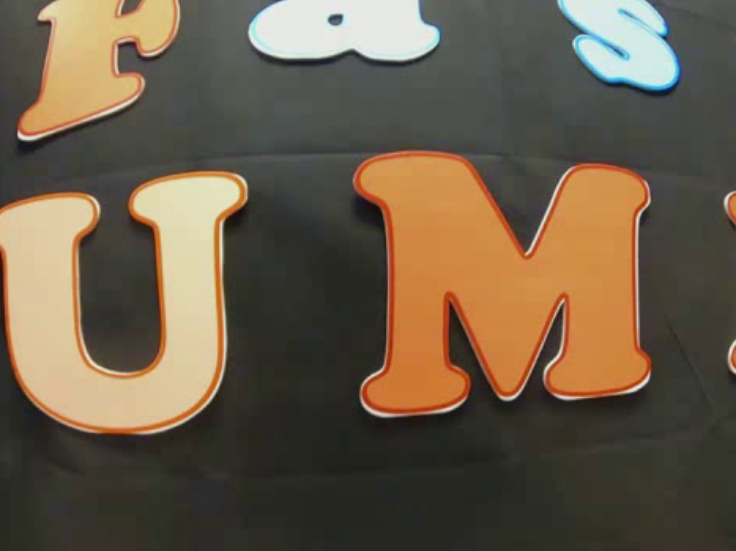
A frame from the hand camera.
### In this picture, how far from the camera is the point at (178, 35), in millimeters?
The camera is 583 mm from the point at (178, 35).

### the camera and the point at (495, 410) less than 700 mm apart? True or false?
true

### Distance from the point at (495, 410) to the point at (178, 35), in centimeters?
Roughly 69 cm.

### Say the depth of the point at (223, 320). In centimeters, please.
I'd say 53 cm.

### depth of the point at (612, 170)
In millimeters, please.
Somewhere near 579 mm.

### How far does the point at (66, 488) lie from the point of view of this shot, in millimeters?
I'd say 504 mm.

